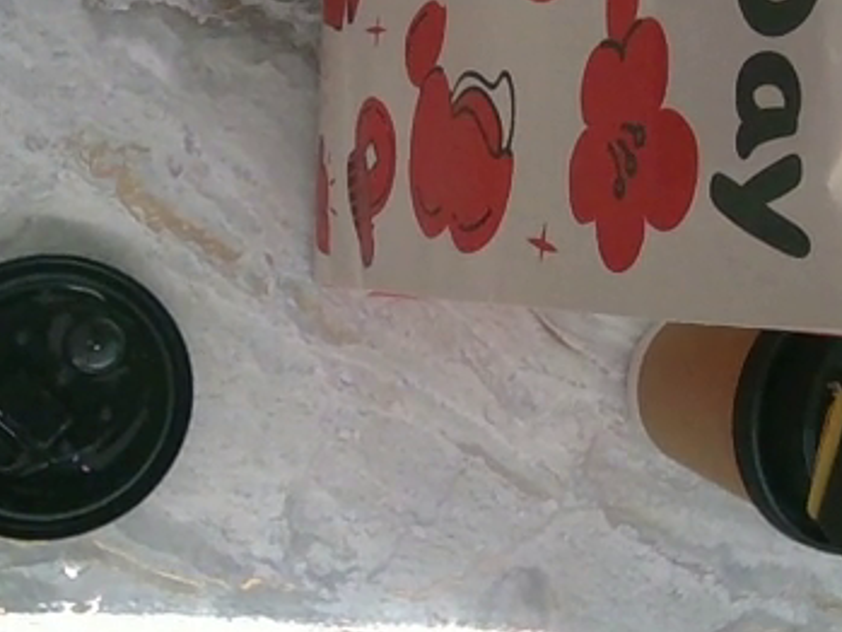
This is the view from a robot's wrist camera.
Query: Horizontally in the photo, is the path from the black lid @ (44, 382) to the red-printed paper bag @ (623, 80) to the right or to the left?
[A] left
[B] right
Result: [B] right
Query: Up or down: which image direction moves the gripper away from the red-printed paper bag @ (623, 80)?
[A] up
[B] down
Result: [B] down
Query: Would the fingertips overshoot the black lid if the gripper advanced 42 cm?
[A] No
[B] Yes
Result: [B] Yes
Query: To drag the red-printed paper bag @ (623, 80) across to the black lid, does it go up or down in the image?
[A] down
[B] up
Result: [A] down
Query: Which way, closer to the camera or farther from it, must the red-printed paper bag @ (623, 80) be carried to arrive at the black lid?
[A] closer
[B] farther
Result: [B] farther
